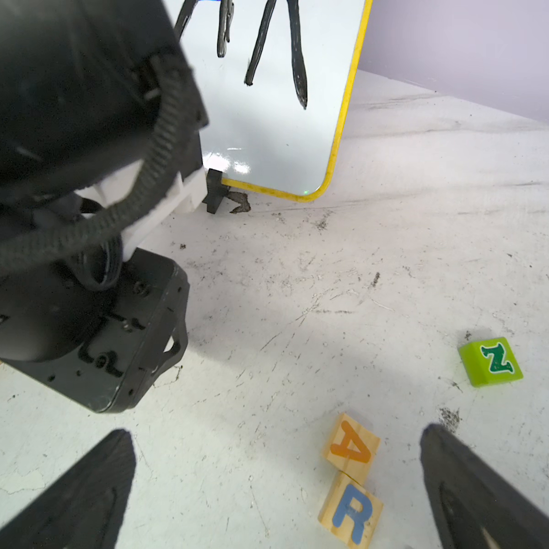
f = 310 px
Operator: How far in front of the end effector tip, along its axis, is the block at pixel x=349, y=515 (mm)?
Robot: ~43mm.
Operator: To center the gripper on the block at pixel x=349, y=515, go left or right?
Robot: Right.
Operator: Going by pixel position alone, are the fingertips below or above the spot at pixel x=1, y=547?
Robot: Above.
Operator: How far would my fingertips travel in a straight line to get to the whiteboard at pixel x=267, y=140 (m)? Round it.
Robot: ~0.25m.
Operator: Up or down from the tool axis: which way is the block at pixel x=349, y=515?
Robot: Down.
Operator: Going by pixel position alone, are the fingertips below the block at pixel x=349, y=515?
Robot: No.
